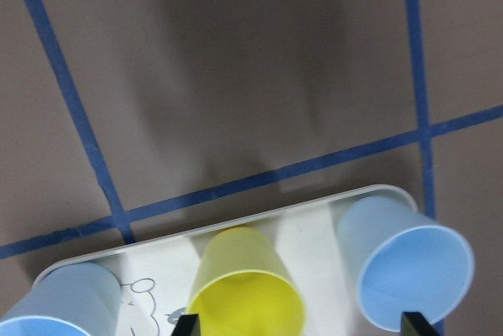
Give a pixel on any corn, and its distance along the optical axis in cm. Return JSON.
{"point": null, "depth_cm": null}
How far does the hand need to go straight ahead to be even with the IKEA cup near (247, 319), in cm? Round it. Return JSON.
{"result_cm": 11}
